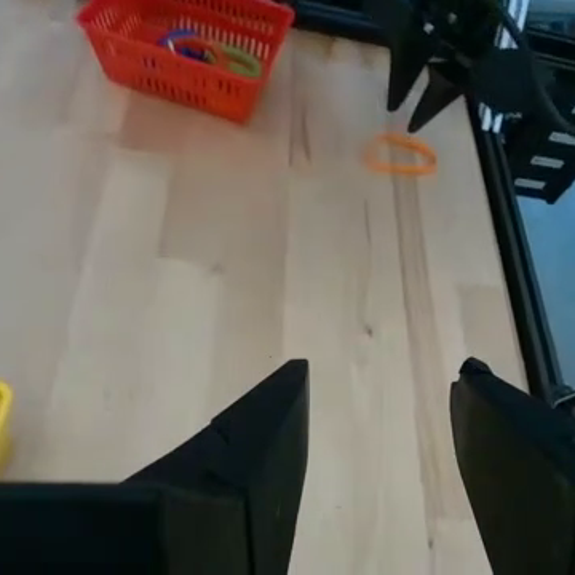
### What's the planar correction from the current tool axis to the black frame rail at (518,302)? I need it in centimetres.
right: 14.5 and down: 9.7

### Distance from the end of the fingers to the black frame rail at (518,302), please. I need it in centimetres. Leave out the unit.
34.7

